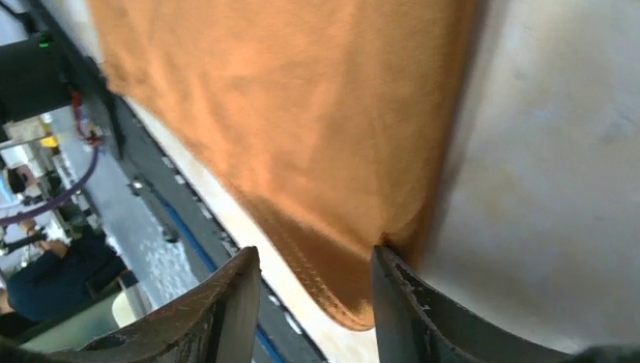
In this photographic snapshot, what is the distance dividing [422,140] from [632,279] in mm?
53

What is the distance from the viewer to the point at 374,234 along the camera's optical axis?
145 millimetres

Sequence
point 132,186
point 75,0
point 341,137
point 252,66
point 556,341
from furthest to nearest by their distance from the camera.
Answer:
point 132,186
point 75,0
point 252,66
point 341,137
point 556,341

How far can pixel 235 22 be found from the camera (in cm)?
15.6

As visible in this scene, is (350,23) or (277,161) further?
(277,161)

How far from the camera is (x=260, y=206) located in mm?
204

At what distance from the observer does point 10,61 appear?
0.373m

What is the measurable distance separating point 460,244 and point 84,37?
0.342 metres

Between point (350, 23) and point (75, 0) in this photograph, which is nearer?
point (350, 23)

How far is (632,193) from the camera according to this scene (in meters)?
0.078

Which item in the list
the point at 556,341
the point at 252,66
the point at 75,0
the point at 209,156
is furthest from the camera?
the point at 75,0

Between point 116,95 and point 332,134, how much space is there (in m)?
0.265

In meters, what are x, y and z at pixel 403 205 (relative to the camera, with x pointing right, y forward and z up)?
(0.024, 0.127, -0.007)

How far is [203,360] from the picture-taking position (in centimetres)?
7.5

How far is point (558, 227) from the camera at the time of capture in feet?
0.302

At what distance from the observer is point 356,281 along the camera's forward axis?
0.545 feet

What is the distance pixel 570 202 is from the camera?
88mm

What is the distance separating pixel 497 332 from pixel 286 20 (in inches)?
4.00

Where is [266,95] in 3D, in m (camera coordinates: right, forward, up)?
(-0.019, 0.160, 0.030)

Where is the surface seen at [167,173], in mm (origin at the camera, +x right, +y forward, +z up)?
(-110, 325, 5)

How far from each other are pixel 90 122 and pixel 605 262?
455 millimetres

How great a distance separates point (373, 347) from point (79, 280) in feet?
9.419

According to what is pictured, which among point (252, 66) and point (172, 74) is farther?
point (172, 74)
